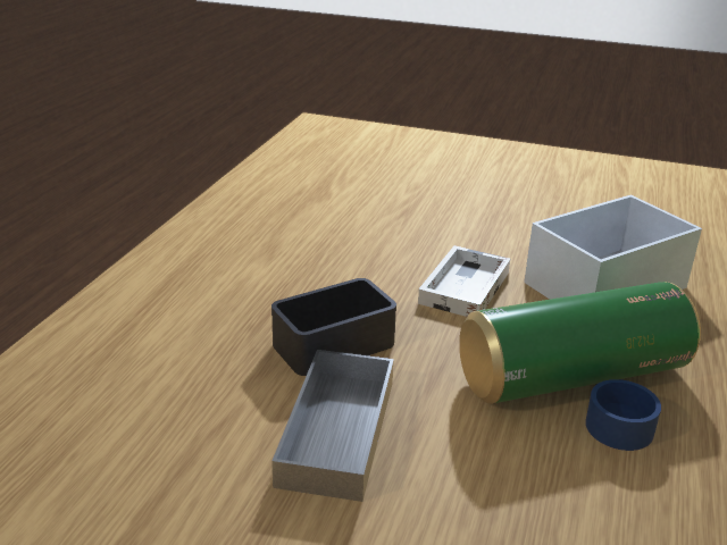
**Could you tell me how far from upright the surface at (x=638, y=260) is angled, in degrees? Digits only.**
0

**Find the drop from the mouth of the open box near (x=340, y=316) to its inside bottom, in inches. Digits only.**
1.0

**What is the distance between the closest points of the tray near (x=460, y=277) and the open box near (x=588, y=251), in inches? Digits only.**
0.5

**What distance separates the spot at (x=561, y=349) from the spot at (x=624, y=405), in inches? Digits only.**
2.1

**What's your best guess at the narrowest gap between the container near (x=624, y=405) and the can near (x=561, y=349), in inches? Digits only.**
0.2

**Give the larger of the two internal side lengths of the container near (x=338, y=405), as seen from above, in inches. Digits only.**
3.7

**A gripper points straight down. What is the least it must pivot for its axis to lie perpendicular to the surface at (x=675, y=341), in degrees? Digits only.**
73

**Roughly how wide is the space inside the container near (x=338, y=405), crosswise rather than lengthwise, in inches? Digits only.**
1.6

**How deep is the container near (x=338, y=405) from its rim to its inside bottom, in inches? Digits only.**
0.6

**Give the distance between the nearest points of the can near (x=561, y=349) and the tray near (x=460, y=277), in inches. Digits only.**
1.9

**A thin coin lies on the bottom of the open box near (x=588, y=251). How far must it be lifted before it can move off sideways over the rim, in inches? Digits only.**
1.8

